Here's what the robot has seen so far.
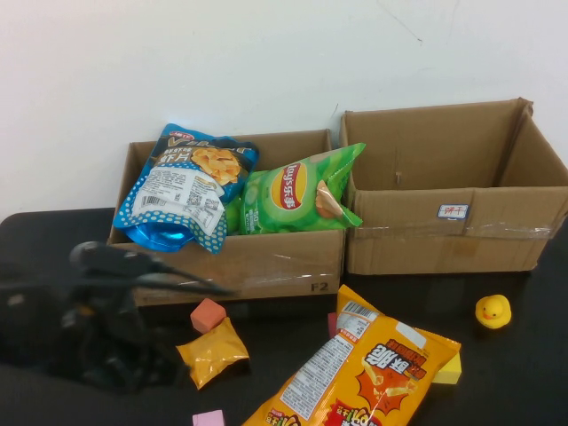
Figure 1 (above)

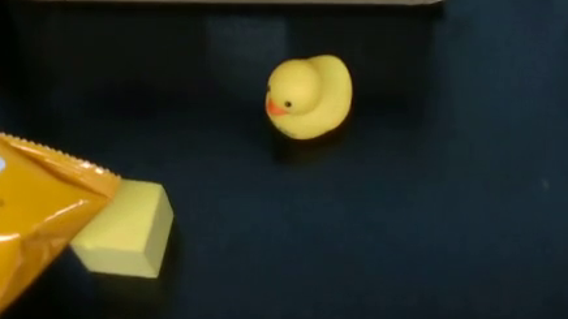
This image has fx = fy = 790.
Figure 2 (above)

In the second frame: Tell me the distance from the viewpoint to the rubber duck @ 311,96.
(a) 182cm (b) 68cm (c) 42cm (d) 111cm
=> (c) 42cm
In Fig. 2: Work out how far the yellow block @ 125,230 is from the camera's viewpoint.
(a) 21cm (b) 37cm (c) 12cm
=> (b) 37cm
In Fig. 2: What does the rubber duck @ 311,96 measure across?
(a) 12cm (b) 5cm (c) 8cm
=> (b) 5cm
